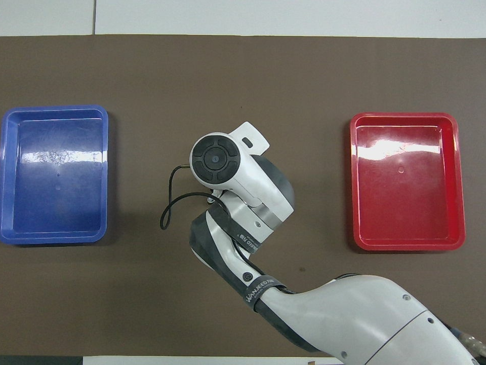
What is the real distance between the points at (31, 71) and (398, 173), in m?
0.963
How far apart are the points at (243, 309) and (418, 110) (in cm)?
66.0
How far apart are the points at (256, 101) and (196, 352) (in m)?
0.626
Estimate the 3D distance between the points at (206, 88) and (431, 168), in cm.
59.3
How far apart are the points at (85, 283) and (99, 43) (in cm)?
60.0
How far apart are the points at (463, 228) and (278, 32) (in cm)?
66.3
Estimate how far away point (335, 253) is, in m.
0.841
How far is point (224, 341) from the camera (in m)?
0.814
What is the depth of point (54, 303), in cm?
81.9
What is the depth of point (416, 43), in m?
0.893
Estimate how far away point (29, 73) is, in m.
0.891
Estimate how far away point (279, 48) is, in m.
0.894
